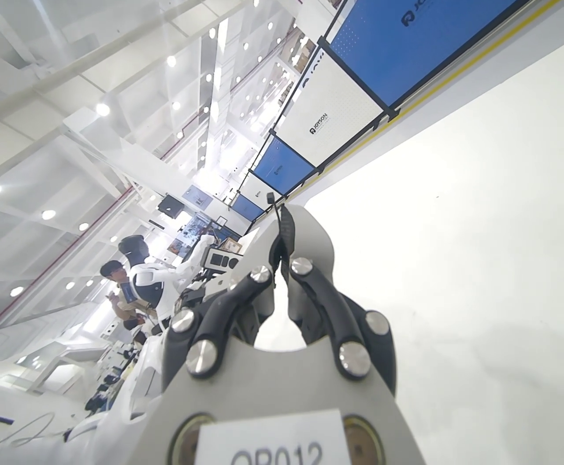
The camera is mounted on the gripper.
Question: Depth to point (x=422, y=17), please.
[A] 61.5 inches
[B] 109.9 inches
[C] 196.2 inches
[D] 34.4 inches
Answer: A

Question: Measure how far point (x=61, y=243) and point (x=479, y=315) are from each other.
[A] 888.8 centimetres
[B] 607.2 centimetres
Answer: B

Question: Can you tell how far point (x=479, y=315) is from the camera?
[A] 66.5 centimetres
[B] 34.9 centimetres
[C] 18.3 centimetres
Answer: C

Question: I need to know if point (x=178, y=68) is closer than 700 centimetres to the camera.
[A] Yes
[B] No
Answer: A

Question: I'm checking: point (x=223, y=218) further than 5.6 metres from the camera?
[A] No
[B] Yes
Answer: A

